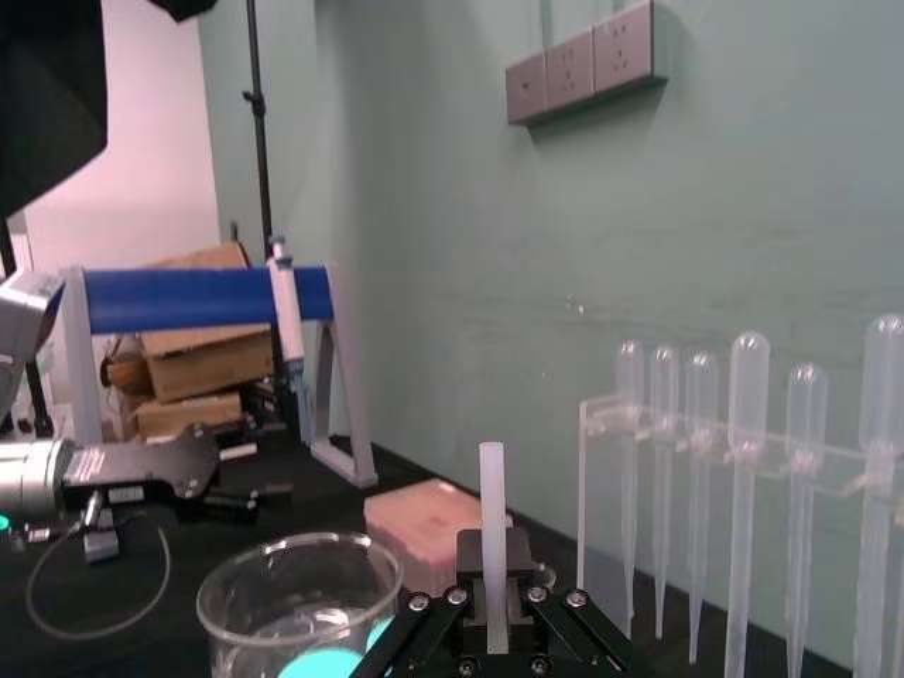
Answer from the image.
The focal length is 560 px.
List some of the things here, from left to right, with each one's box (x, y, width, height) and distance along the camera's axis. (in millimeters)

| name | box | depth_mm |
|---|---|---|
| cardboard box | [134, 393, 108, 46] | 1617 |
| cardboard box | [141, 242, 129, 115] | 1738 |
| cardboard box | [147, 332, 126, 71] | 1823 |
| glass beaker | [196, 533, 207, 145] | 303 |
| pink plastic box | [364, 479, 118, 117] | 465 |
| clear acrylic rack | [578, 316, 326, 362] | 303 |
| wall power socket | [593, 1, 77, 94] | 676 |
| plastic transfer pipette | [616, 342, 28, 296] | 293 |
| plastic transfer pipette | [650, 346, 29, 294] | 276 |
| plastic transfer pipette | [685, 352, 34, 312] | 252 |
| plastic transfer pipette | [725, 332, 45, 346] | 229 |
| plastic transfer pipette | [785, 363, 43, 315] | 214 |
| plastic transfer pipette | [855, 315, 49, 363] | 203 |

